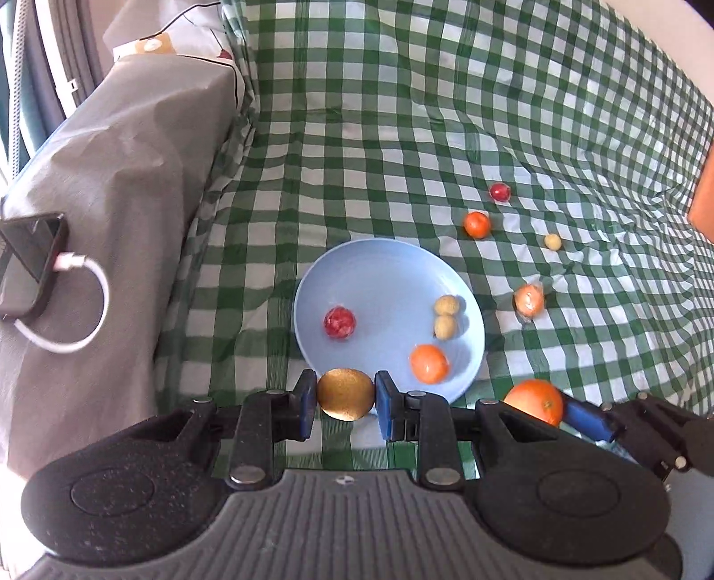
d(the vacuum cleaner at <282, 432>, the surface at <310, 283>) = vacuum cleaner not found
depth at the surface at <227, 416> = 9.0cm
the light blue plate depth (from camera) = 37.2cm
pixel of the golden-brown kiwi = <346, 383>
